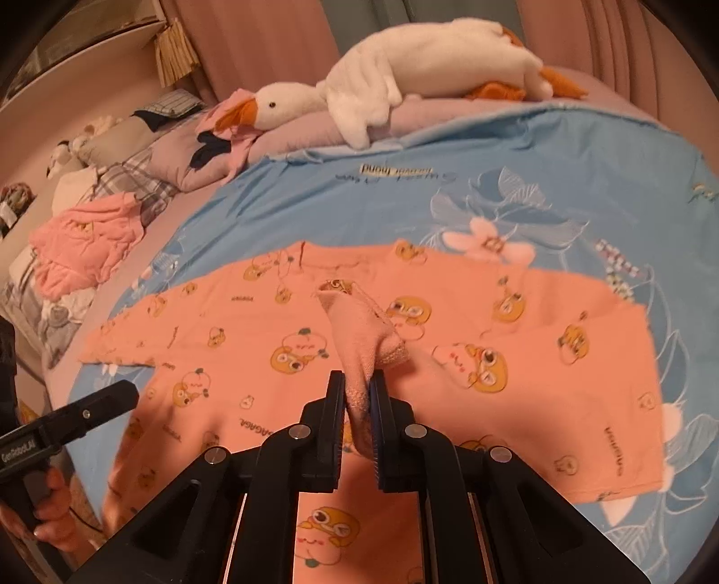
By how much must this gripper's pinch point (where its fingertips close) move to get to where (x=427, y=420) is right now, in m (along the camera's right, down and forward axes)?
(0.038, 0.027, 0.016)

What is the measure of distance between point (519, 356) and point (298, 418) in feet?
0.500

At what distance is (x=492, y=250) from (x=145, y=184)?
3.579ft

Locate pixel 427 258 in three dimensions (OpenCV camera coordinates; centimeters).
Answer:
(6.0, -4.4, 23.3)

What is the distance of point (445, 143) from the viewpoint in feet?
1.222

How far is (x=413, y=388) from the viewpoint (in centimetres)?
15.7

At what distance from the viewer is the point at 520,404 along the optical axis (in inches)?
5.39

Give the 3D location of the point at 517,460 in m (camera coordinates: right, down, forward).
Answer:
(0.045, 0.043, 0.060)

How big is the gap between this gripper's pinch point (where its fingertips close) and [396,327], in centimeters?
7.9

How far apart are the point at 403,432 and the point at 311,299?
184 millimetres

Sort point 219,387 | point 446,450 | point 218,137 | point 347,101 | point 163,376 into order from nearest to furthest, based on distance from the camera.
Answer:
point 446,450
point 219,387
point 163,376
point 347,101
point 218,137

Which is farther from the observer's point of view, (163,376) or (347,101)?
(347,101)

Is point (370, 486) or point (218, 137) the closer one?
point (370, 486)

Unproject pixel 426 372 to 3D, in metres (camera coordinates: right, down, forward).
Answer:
(0.042, 0.039, 0.163)

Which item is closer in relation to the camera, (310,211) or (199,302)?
(199,302)

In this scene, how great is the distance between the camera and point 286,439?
0.236 ft

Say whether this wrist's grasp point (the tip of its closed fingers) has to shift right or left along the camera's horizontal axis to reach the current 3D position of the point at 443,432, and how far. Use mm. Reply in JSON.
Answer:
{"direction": "right", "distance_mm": 46}

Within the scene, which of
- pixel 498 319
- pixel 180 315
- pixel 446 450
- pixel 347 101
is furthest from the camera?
pixel 347 101

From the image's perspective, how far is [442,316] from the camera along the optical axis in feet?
0.638

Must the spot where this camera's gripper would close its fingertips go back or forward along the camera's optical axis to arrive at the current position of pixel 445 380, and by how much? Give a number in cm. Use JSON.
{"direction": "forward", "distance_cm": 3.0}

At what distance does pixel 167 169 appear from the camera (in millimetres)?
698

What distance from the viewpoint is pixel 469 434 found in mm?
133

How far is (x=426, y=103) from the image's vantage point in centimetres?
39.8

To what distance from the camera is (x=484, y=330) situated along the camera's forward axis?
0.581 ft

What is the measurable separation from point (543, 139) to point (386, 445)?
489 millimetres

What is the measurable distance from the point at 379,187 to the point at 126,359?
0.423m

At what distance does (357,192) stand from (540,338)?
0.966ft
